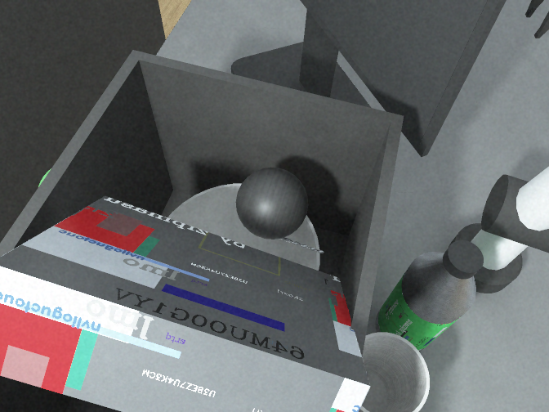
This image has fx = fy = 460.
Straight-line distance, pixel <167, 330> to the cup at <394, 374>: 30.9 centimetres.
Straight-line distance, the ball at <272, 203> to pixel <166, 167>: 22.5 centimetres.
Straight-line distance, pixel <428, 5> to the box at <166, 320>: 33.5 centimetres.
Straight-line distance, the monitor at <386, 55> to pixel <206, 276>: 30.9 centimetres.
Straight-line distance, pixel <95, 409> to pixel <474, 213>: 51.6 centimetres.
The camera is separated from pixel <166, 167> by 57.4 centimetres.
From the viewpoint of this photo, the monitor at <386, 55> is 47.5 centimetres away.
